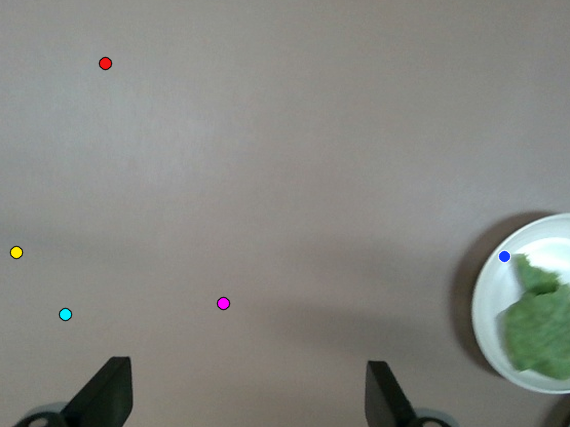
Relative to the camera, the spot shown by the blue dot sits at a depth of 43.8 cm.
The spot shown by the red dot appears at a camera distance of 41.5 cm.
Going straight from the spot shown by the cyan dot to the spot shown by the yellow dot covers 8.5 cm.
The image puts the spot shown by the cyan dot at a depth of 42.7 cm.
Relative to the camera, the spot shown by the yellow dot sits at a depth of 42.1 cm.
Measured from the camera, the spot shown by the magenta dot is 43.5 cm away.
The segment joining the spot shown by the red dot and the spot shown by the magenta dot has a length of 28.4 cm.
